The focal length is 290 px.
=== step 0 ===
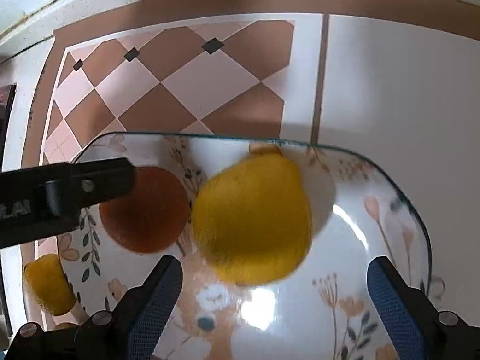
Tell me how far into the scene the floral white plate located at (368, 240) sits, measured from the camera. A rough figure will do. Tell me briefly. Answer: Maybe 161 mm.
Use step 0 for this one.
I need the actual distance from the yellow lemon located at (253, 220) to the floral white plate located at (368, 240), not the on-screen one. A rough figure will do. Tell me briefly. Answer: Straight line: 79 mm.
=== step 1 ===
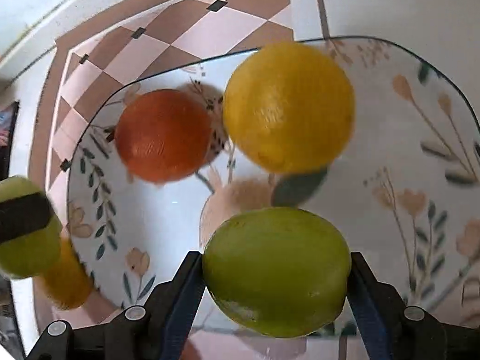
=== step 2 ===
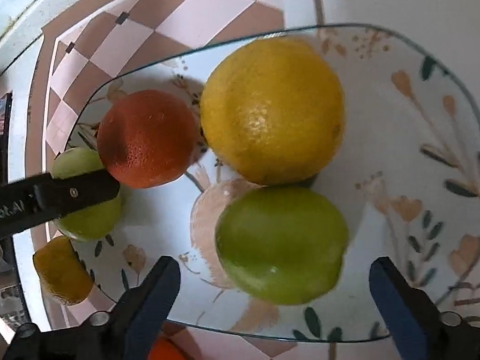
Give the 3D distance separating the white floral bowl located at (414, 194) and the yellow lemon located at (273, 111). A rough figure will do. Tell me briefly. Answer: Somewhere around 87 mm.
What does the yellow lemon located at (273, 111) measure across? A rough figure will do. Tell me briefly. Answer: My estimate is 58 mm.
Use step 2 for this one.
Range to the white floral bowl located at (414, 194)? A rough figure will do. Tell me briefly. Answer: The camera is 134 mm from the white floral bowl located at (414, 194).
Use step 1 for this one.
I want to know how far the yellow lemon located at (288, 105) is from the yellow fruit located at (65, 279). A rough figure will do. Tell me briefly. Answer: Around 194 mm.
